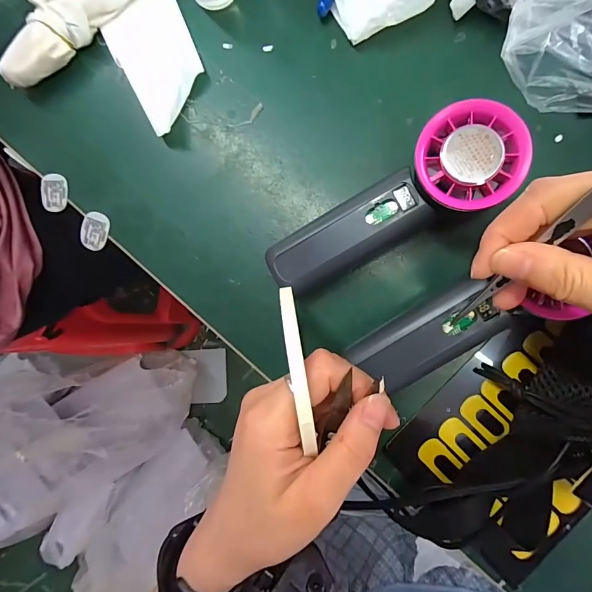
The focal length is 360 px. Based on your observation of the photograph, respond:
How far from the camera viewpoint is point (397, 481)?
0.238 metres

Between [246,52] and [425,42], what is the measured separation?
12.7 cm

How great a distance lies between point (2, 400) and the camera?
2.607 feet

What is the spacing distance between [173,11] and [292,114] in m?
0.116

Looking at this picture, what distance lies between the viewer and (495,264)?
0.470 feet

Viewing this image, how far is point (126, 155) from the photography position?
0.874ft

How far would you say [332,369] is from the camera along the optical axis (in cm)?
16.3

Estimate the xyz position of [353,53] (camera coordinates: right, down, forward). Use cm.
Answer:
(4.2, -17.2, 24.4)

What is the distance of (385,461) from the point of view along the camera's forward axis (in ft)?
0.779

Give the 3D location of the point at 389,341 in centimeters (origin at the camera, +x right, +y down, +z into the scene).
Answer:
(5.6, 2.6, 20.9)

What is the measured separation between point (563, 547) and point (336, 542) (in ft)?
0.649

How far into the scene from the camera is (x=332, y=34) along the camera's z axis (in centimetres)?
24.5

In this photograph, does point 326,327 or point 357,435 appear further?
point 326,327

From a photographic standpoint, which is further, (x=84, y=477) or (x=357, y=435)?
(x=84, y=477)

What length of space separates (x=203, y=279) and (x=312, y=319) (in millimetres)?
80

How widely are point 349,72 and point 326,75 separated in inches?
0.63

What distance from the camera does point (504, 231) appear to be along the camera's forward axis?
0.454 ft

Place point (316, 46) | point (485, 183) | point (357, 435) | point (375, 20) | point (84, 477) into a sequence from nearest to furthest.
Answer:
point (357, 435) → point (485, 183) → point (375, 20) → point (316, 46) → point (84, 477)

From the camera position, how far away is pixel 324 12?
9.50 inches

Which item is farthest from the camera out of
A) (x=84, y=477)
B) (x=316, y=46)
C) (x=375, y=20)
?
(x=84, y=477)

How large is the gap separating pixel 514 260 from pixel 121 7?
31.2 centimetres

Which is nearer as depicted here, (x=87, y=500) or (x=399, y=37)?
(x=399, y=37)

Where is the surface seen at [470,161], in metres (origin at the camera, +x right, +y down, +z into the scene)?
(0.093, -0.072, 0.181)
